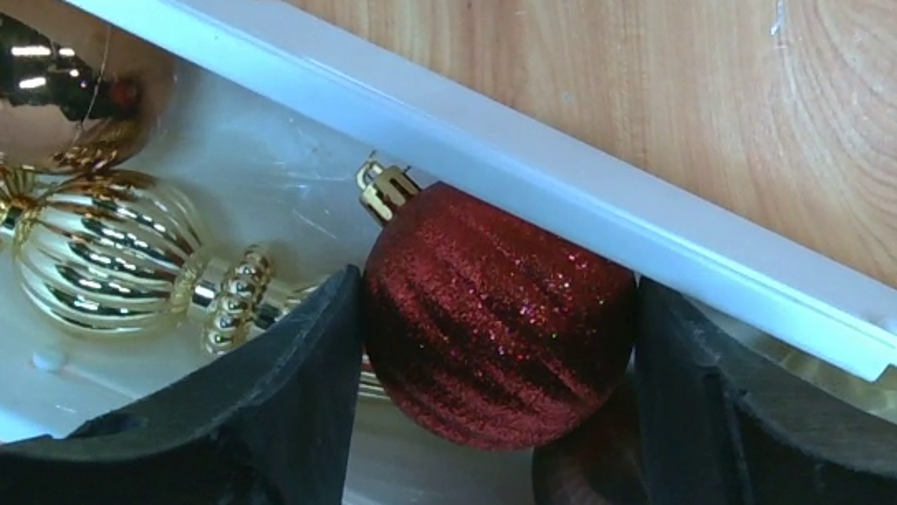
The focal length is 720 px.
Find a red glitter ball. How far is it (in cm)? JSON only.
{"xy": [498, 307], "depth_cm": 12.5}
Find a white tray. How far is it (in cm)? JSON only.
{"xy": [298, 98], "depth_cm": 11.5}
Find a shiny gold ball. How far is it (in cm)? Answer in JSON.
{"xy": [45, 86], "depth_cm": 13.9}
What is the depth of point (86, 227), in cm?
15.6
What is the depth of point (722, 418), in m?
0.09
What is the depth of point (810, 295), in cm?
11.7
